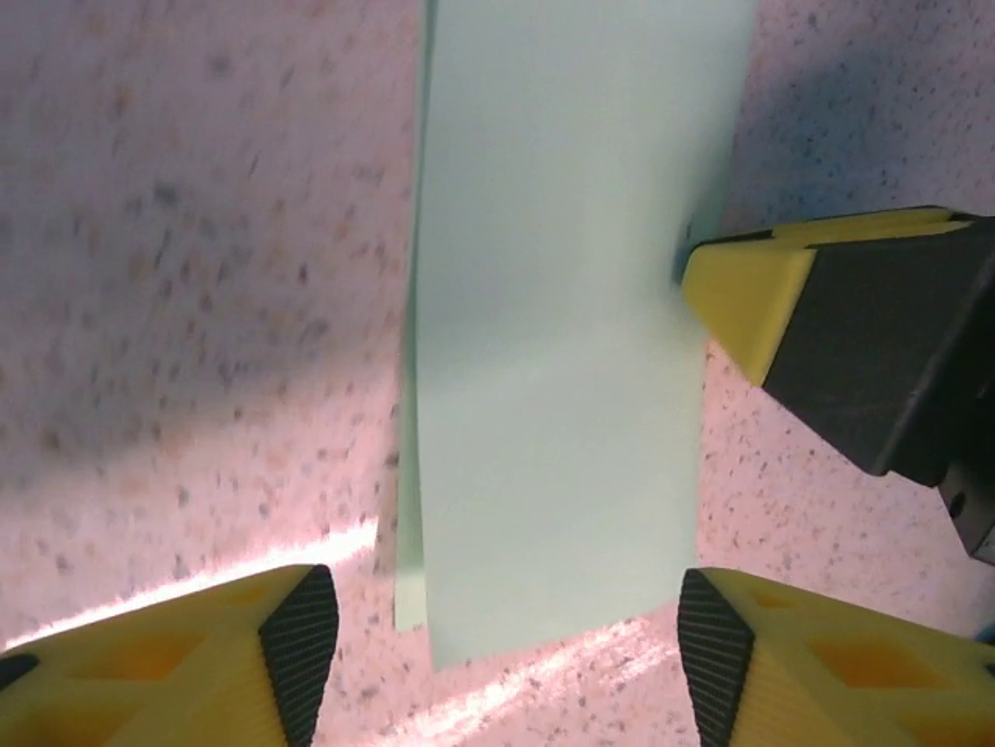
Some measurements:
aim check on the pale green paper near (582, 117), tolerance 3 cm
no

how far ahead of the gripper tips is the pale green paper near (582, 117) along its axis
Around 99 mm to go.

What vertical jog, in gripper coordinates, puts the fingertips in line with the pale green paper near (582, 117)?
You'd move 61 mm up.

